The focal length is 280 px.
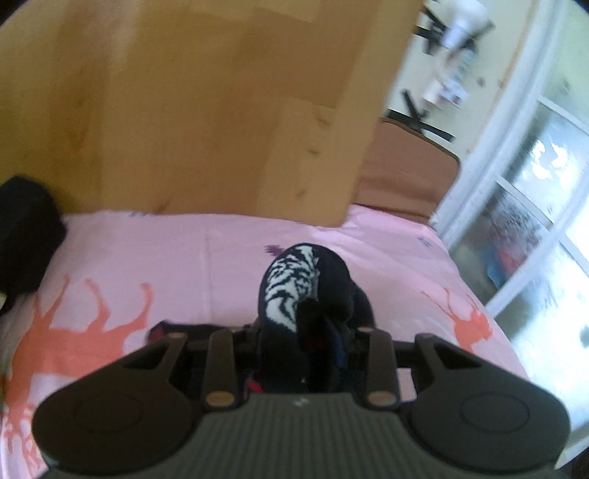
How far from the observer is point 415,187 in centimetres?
58.8

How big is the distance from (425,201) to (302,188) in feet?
1.15

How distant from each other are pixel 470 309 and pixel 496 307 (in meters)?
0.19

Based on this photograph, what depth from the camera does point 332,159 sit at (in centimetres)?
46.2

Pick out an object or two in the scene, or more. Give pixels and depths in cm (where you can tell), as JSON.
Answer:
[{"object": "dark navy sock", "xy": [324, 291]}, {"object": "wooden headboard", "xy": [184, 111], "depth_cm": 32.1}, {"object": "window", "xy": [534, 221]}, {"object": "brown cushion", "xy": [405, 173], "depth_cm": 54.6}, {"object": "pink bed sheet", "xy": [184, 258], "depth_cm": 34.3}]

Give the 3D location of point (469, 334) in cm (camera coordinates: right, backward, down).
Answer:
(30.3, -41.1, 14.9)

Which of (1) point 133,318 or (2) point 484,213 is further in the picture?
(2) point 484,213

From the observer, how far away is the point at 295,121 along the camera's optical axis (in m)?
0.39

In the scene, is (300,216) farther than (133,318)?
Yes

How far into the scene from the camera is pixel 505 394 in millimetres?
50

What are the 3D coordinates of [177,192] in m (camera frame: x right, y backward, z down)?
(-0.196, -0.399, -0.094)

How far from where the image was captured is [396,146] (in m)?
0.49

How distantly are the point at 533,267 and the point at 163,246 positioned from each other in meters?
0.75

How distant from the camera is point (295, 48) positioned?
1.022 feet

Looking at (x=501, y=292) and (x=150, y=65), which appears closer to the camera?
(x=150, y=65)

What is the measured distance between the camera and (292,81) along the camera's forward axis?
0.35m

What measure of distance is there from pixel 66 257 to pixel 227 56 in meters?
0.34

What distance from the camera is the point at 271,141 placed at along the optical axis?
0.40 m
